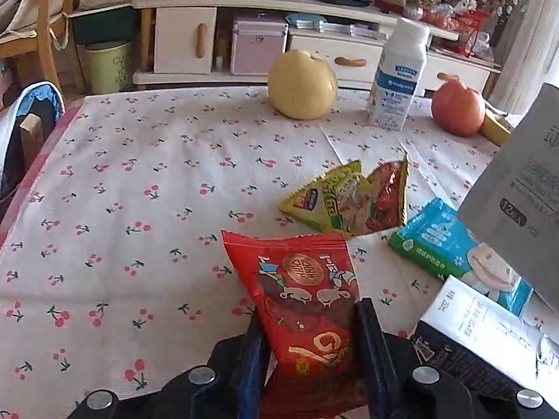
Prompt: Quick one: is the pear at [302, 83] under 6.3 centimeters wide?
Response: No

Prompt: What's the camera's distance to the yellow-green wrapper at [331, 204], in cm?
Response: 25.3 centimeters

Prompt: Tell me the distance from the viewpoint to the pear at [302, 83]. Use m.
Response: 0.349 meters

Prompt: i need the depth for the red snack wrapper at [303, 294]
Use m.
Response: 0.112 meters

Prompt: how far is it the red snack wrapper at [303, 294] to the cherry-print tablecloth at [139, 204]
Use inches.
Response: 7.5 inches

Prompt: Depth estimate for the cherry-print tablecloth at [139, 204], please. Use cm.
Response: 24.6 centimeters

